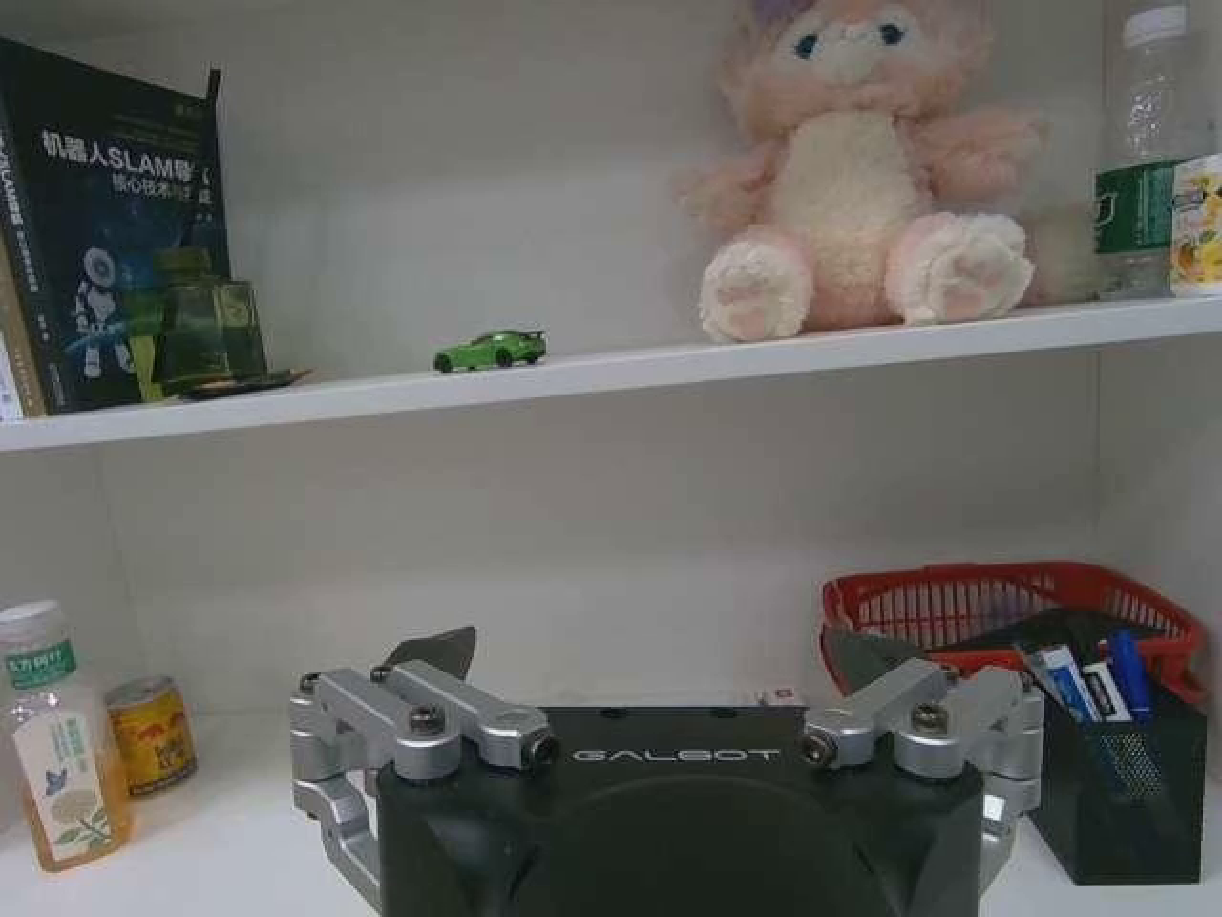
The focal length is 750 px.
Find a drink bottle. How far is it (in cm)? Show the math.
Pixel: (58, 755)
Opposite edges: (35, 602), (90, 860)
Span in pixels = √((90 − 35)² + (860 − 602)²) = 264 px
Real span ≈ 20.7 cm
Distance = focal length × real span ÷ span in pixels = 750 × 20.7 ÷ 264 = 58.8 cm
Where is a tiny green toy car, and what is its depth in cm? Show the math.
Pixel: (491, 348)
Opposite edges: (436, 356), (547, 344)
Span in pixels = √((547 − 436)² + (356 − 344)²) = 112 px
Real span ≈ 7.8 cm
Distance = focal length × real span ÷ span in pixels = 750 × 7.8 ÷ 112 = 52.2 cm
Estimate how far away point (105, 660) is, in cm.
75.3
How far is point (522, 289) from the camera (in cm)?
68.5
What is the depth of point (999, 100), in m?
0.610
